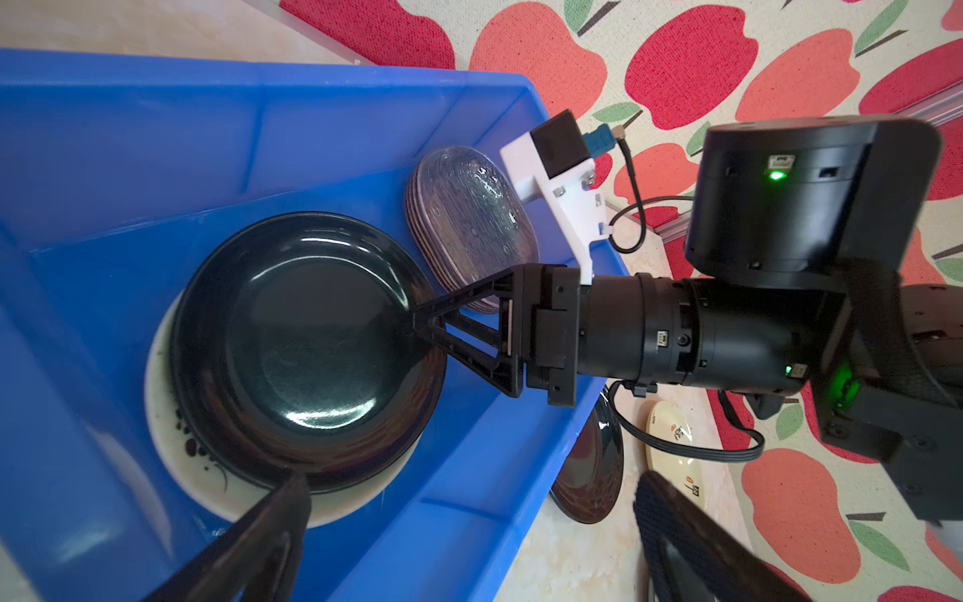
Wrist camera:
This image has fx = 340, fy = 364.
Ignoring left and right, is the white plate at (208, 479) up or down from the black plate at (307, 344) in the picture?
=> Down
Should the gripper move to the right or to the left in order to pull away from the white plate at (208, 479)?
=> Right
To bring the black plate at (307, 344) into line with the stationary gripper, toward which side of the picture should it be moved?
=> Right
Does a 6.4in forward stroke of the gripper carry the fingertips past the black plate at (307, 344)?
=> Yes
